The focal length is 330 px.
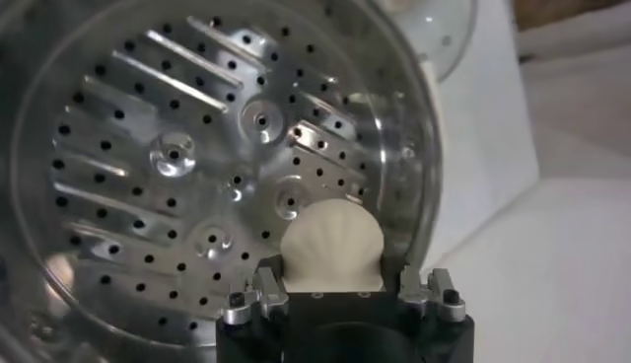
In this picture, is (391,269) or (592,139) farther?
(592,139)

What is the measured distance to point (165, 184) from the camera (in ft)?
0.79

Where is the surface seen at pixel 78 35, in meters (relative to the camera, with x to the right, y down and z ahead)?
(-0.148, -0.094, 0.198)

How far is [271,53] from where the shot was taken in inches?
10.17

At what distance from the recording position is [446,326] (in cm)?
14.4

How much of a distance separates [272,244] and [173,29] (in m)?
0.18

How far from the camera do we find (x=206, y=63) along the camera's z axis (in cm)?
23.9

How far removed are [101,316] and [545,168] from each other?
801mm

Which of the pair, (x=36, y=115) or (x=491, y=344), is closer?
(x=36, y=115)

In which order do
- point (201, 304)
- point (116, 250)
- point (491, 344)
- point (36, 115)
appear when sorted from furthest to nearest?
point (491, 344)
point (201, 304)
point (116, 250)
point (36, 115)

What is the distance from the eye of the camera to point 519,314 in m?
0.42

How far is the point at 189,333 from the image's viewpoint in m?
0.27

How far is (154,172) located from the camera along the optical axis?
0.778 ft

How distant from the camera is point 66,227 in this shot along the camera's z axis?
0.718 ft

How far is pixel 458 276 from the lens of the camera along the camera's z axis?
52.3cm

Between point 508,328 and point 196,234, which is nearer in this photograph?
point 196,234

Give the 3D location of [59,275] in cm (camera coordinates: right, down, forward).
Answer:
(-17.7, 6.0, 22.0)

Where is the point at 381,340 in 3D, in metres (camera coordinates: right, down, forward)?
(0.025, 0.061, 0.128)

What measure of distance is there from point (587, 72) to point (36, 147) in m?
1.39

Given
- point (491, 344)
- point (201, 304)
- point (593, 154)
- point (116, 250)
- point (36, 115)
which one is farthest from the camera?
point (593, 154)

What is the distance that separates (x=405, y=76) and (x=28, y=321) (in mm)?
289

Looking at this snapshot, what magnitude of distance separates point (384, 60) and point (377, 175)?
0.10m

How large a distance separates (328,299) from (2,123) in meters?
0.21
